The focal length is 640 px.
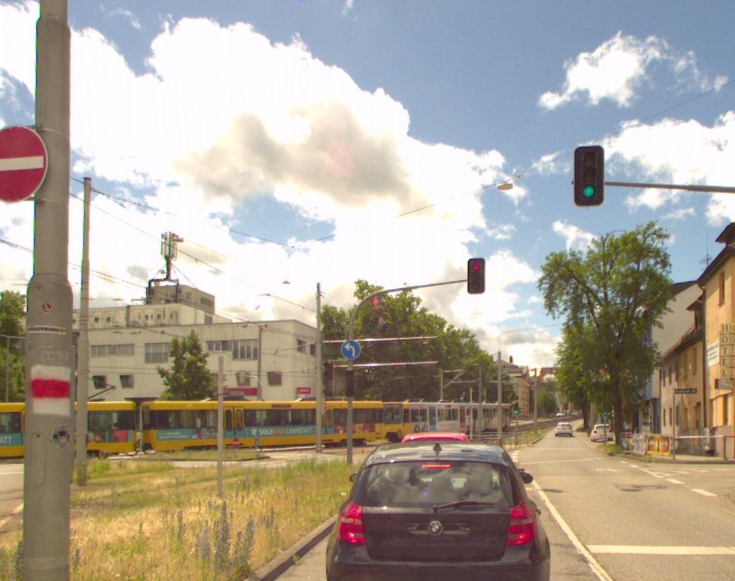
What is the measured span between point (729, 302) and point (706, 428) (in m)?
6.14

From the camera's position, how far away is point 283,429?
44.1m

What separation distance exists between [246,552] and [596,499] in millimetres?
9037

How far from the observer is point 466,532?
4.19 m

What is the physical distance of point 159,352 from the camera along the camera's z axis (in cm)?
7521

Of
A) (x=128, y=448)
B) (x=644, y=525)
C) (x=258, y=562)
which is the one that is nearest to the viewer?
(x=258, y=562)

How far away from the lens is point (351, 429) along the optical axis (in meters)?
47.6

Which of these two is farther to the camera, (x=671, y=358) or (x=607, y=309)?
(x=671, y=358)

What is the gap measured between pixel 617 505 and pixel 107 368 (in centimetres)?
7421

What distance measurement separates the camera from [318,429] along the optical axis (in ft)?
151

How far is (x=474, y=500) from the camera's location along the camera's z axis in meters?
4.28

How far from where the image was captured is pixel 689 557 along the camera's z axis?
6780mm

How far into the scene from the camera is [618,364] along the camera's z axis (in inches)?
1398

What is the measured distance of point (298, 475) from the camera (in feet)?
49.3

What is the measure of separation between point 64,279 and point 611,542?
6.99m

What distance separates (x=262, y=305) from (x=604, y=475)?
12.6 meters

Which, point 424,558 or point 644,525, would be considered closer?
point 424,558

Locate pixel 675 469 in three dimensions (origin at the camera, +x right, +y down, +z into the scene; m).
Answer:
(10.43, 5.93, 20.48)

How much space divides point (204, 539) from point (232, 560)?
91 cm

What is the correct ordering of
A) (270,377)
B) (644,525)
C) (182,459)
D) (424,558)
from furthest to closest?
(270,377) > (182,459) > (644,525) > (424,558)

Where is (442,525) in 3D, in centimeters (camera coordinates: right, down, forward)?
(52, 161, 423)

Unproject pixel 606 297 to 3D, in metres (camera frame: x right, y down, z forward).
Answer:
(14.41, 0.49, 38.59)

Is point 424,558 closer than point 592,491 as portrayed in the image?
Yes
